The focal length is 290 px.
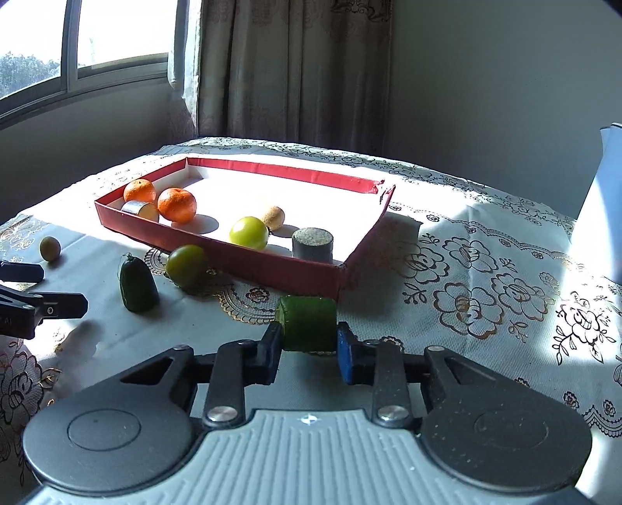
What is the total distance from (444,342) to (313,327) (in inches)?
4.45

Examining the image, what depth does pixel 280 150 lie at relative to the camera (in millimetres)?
599

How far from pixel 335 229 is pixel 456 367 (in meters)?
0.235

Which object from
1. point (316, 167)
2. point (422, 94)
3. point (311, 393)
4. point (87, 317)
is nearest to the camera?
point (311, 393)

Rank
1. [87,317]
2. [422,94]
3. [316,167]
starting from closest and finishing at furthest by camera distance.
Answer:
[87,317], [316,167], [422,94]

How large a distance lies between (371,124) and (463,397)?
133.2cm

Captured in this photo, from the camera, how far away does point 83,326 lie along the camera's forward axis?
17.0 centimetres

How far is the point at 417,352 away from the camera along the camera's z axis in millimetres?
173

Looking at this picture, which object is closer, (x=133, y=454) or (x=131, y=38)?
(x=133, y=454)

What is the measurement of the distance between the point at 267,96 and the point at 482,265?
81.1 cm

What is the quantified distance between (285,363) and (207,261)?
0.337 feet

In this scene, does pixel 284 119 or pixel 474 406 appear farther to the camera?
pixel 284 119

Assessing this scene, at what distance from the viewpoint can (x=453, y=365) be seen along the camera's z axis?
0.078m

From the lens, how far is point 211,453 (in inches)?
1.72

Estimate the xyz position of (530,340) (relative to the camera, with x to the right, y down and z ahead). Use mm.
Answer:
(181, 66, 178)

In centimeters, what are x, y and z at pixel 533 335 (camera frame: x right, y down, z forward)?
(18.9, 6.4, 18.2)

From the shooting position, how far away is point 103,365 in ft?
0.483

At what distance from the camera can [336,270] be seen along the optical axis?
195 millimetres

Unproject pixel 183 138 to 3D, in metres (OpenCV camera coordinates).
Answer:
(-0.380, -0.368, 0.777)

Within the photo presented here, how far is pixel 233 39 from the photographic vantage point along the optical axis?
64.3 centimetres

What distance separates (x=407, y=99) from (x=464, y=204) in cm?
93.6

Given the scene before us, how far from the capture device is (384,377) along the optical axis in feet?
0.237

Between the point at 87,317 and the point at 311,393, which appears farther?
the point at 87,317
